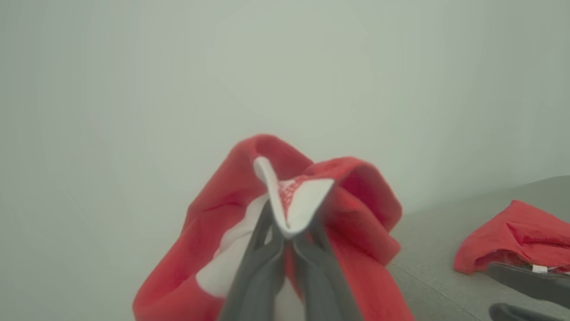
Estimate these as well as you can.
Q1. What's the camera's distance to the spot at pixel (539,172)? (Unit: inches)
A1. 50.4 inches.

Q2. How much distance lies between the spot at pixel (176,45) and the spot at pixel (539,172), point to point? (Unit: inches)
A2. 62.0 inches.

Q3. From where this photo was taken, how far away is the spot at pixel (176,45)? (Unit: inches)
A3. 22.5 inches.

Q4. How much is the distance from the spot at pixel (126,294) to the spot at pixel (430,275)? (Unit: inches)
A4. 25.3 inches.

